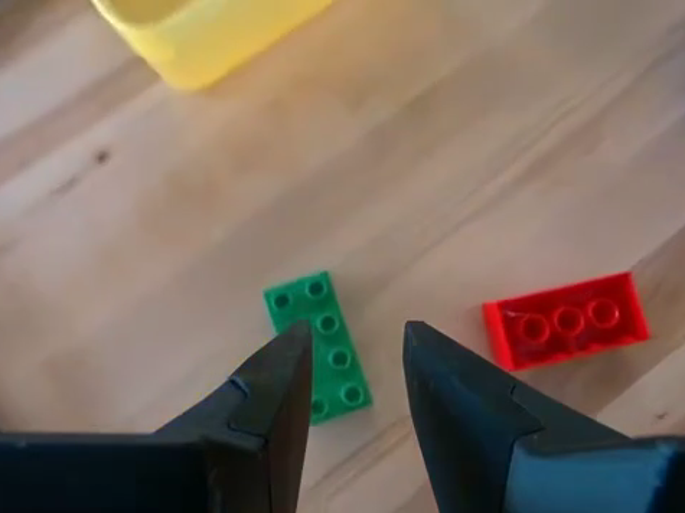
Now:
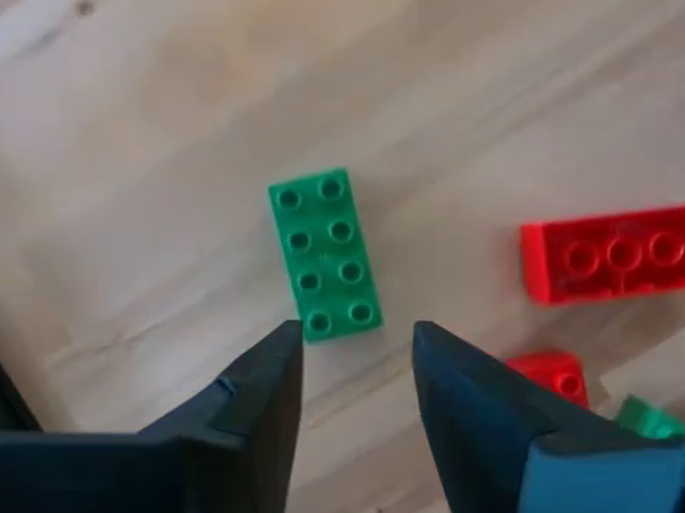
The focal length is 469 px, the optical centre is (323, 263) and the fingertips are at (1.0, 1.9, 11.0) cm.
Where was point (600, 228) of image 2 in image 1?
[545, 301]
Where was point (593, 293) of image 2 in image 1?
[550, 356]
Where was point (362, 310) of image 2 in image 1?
[353, 392]
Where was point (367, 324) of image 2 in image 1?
[358, 405]
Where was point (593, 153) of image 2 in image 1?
[532, 238]
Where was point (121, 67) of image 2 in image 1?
[134, 201]
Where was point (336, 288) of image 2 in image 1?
[328, 374]
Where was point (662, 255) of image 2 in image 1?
[601, 319]
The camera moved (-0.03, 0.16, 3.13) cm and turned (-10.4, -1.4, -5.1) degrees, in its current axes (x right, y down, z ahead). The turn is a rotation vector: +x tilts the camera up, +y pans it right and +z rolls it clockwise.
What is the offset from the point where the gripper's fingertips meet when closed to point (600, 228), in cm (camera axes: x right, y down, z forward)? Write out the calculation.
In image 1: (545, 301)
Lens distortion: small
With the camera's turn undone = (545, 301) rotated by (10.4, 1.4, 5.1) degrees = (558, 236)
Disparity in x = 558 − 600 = -42 px
Pixels from centre = 558 − 323 = 235 px
Depth = (focal length × move right − pixels from centre × move ahead) / disparity = (469 × (-0.03) − 235 × 3.13) / (-42) = (-14.07 − 735.55) / (-42) = -749.62 / (-42) = 17.8 cm
Right of the camera = (x − centre x) × depth / focal length = (600 − 323) × 17.8 / 469 = 10.5 cm
Down from the camera = (y − centre y) × depth / focal length = (228 − 263) × 17.8 / 469 = -1.3 cm
From the fingertips = (right, down, depth) − fingertips = (10.5, -1.3, 17.8) − (1.0, 1.9, 11.0) = (9.5, -3.2, 6.8) cm
Between the fingers? no
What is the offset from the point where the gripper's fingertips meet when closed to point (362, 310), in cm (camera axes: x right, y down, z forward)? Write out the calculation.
In image 1: (353, 392)
Lens distortion: small
With the camera's turn undone = (353, 392) rotated by (10.4, 1.4, 5.1) degrees = (356, 307)
Disparity in x = 356 − 362 = -6 px, too small to triangulate
Depth by eye ≈ 17.8 cm
Right of the camera = (x − centre x) × depth / focal length = (362 − 323) × 17.8 / 469 = 1.5 cm
Down from the camera = (y − centre y) × depth / focal length = (310 − 263) × 17.8 / 469 = 1.8 cm
From the fingertips = (right, down, depth) − fingertips = (1.5, 1.8, 17.8) − (1.0, 1.9, 11.0) = (0.5, -0.1, 6.8) cm
Between the fingers? no
